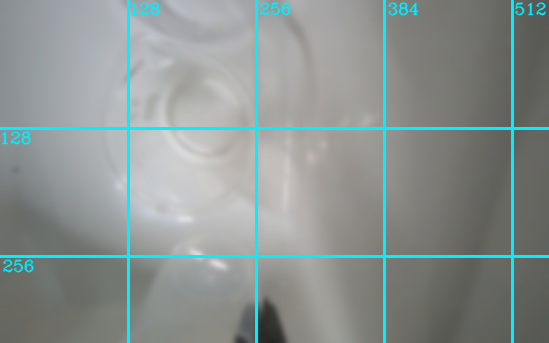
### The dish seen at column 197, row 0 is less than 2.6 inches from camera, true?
No

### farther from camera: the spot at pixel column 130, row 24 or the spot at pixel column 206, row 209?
The spot at pixel column 206, row 209

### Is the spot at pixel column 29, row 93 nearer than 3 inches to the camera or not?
No

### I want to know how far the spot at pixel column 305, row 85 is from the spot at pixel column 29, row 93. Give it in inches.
6.5 inches

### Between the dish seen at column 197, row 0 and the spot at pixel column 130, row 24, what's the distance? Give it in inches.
1.6 inches

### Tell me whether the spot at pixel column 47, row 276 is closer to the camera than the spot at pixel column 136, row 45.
No

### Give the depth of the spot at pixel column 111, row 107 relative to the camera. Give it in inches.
5.6 inches

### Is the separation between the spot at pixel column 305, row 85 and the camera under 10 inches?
Yes

